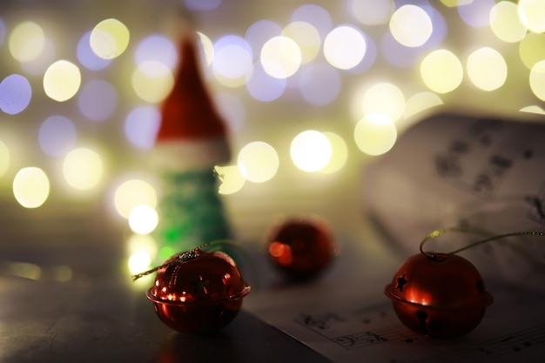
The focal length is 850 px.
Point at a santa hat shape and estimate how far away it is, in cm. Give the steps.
Position in the image: (191, 119)
Endpoints: (185, 36), (192, 166)
Size in the image = sqrt((192 - 185)^2 + (166 - 36)^2) = 130 px
True size: about 6.0 cm
Depth = focal length * true size / size in the image = 850 * 6.0 / 130 = 39.2 cm
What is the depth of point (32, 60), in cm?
50.3
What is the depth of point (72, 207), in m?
0.53
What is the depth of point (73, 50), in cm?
51.1
